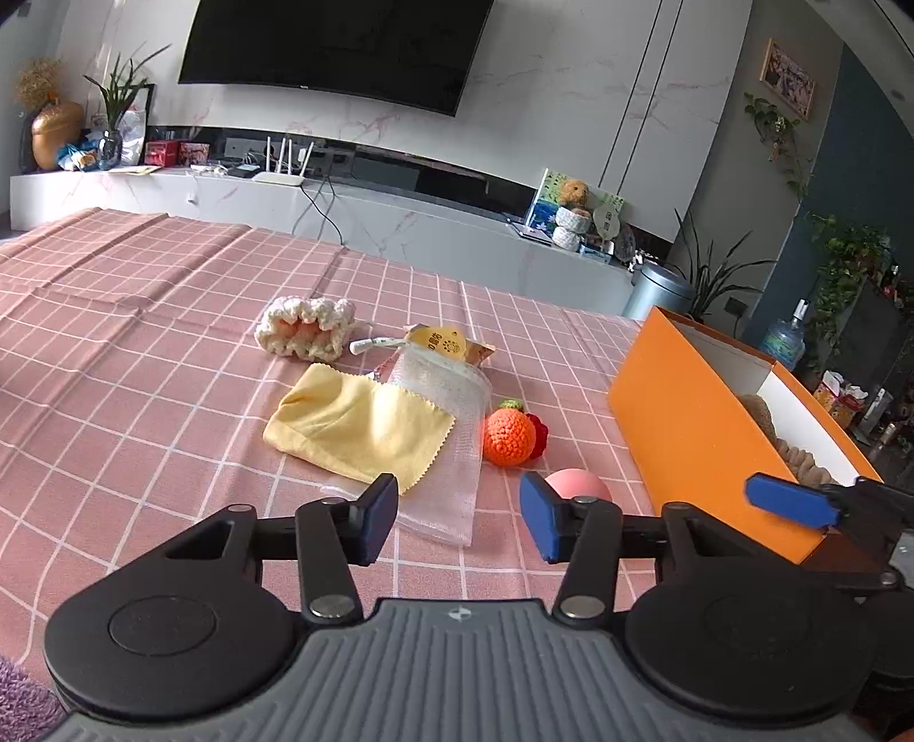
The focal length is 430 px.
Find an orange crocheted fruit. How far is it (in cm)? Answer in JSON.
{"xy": [509, 436], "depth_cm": 28.9}
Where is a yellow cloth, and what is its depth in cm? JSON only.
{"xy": [360, 428], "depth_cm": 28.0}
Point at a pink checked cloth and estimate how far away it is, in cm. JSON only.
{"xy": [141, 392], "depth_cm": 24.9}
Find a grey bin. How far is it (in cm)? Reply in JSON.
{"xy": [658, 287], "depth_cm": 145.6}
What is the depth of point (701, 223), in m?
1.747
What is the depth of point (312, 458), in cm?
24.8
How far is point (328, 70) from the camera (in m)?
1.214
